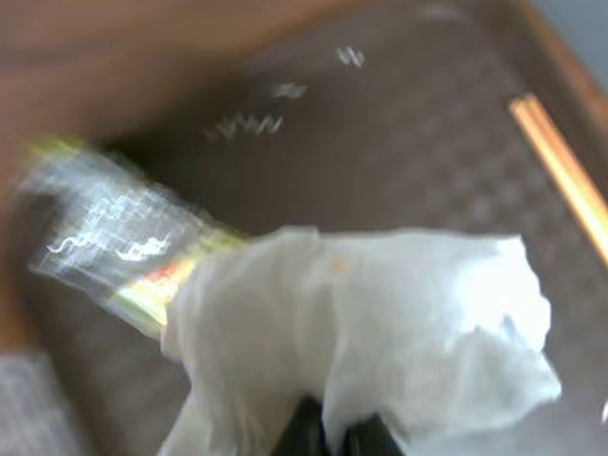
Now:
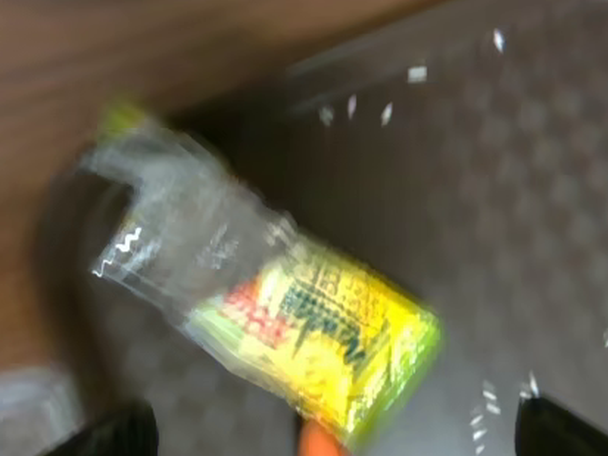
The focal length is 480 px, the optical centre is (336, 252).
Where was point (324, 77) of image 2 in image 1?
[217, 100]
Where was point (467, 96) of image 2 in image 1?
[332, 102]
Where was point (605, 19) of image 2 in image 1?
[436, 30]
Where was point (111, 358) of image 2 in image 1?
[71, 338]
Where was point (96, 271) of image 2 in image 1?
[52, 272]
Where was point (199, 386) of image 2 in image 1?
[143, 352]
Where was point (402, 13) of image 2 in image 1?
[275, 43]
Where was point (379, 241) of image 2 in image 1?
[273, 223]
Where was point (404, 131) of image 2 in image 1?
[284, 135]
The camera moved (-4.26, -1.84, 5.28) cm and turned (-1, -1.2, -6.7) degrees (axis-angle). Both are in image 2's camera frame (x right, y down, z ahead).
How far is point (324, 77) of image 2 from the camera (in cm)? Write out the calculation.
In image 1: (217, 100)
Lens distortion: small
With the camera's turn undone = (217, 100) rotated by (1, 1.2, 6.7) degrees = (246, 79)
Disparity in x = 246 - 324 = -78 px
Pixels from centre = 246 - 336 = -90 px
Depth = (focal length * move right - pixels from centre * move ahead) / disparity = (480 * (-4.26) - (-90) * 5.28) / (-78) = (-2044.8 - (-475.2)) / (-78) = -1569.6 / (-78) = 20.1 cm
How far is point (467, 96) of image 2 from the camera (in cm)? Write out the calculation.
In image 1: (332, 102)
Lens distortion: small
With the camera's turn undone = (332, 102) rotated by (1, 1.2, 6.7) degrees = (360, 94)
Disparity in x = 360 - 467 = -107 px
Pixels from centre = 360 - 336 = 24 px
Depth = (focal length * move right - pixels from centre * move ahead) / disparity = (480 * (-4.26) - 24 * 5.28) / (-107) = (-2044.8 - 126.72) / (-107) = -2171.52 / (-107) = 20.3 cm
